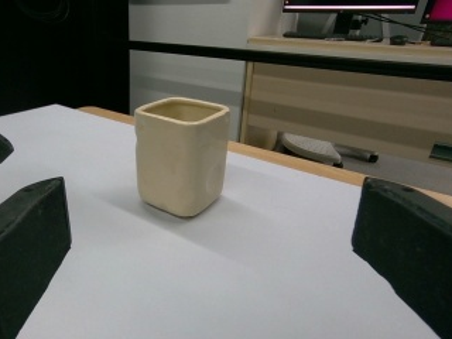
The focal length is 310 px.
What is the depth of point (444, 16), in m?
1.320
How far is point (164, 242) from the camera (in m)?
0.289
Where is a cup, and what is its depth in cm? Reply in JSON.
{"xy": [181, 157], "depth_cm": 28.6}
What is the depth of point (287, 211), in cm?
34.2
